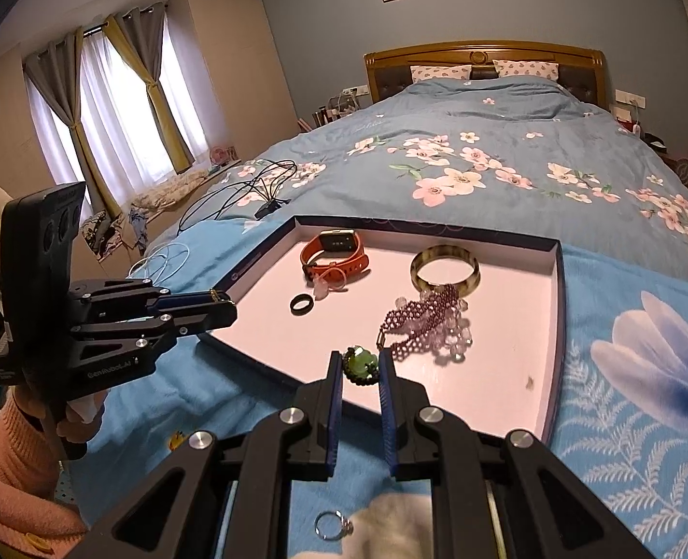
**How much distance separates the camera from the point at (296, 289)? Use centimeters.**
I'd say 29.4cm.

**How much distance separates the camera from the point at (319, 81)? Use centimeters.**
I'd say 233.4cm.

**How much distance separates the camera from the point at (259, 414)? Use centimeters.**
I'd say 19.2cm.

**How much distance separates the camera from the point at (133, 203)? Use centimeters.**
I'd say 182.8cm.

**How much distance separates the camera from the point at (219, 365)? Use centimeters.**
I'd say 23.9cm.

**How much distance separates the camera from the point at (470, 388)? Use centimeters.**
I'd say 16.7cm.

